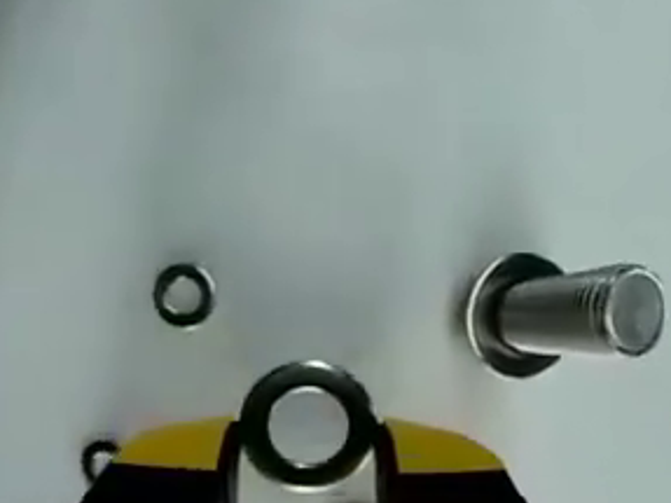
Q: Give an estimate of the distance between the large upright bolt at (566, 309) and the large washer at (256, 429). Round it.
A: 0.08 m
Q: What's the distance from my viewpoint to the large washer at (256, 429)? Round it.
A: 0.13 m
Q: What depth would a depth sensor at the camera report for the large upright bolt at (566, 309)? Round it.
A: 0.10 m
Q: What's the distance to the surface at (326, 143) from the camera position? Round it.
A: 0.15 m
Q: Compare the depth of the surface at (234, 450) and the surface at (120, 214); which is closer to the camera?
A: The surface at (234, 450)
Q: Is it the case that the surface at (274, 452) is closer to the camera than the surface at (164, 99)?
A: Yep
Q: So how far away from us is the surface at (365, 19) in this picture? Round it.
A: 0.16 m
